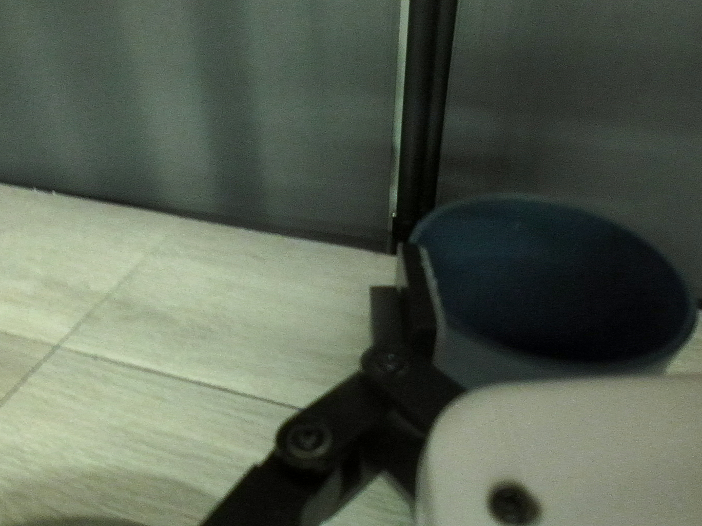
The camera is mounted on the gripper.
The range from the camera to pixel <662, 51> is 39 centimeters.
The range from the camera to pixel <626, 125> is 42 centimeters.
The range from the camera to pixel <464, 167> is 47 centimeters.
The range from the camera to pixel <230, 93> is 49 centimeters.
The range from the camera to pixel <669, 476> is 7 centimeters.
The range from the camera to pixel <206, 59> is 48 centimeters.
